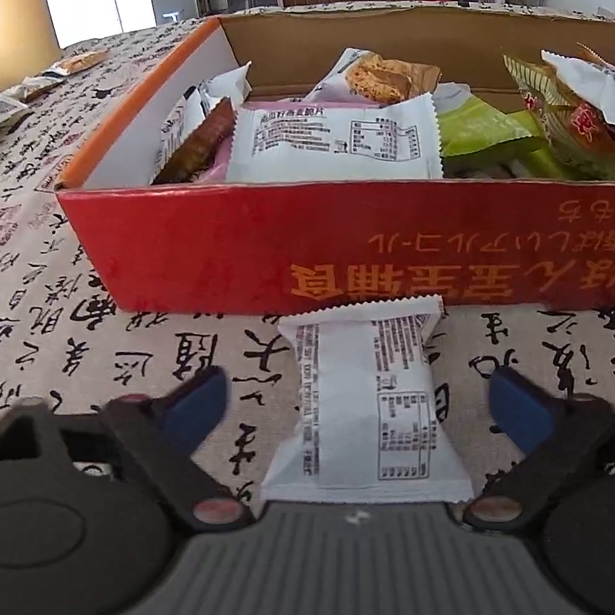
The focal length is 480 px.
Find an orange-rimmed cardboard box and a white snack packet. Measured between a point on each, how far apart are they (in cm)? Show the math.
Orange-rimmed cardboard box: pixel (232, 247), depth ≈ 16.2 cm
White snack packet: pixel (292, 144), depth ≈ 17.3 cm
Gap in the image plane ≈ 4.3 cm
Depth gap = 17.3 - 16.2 = 1.1 cm
Total distance = sqrt(gap in the image plane^2 + depth gap^2) = sqrt(4.3^2 + 1.1^2) = 4.4 cm
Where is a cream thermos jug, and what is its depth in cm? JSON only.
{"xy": [13, 11], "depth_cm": 42.5}
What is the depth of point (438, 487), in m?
0.123
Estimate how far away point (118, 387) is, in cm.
16.8
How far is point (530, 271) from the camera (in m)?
0.168
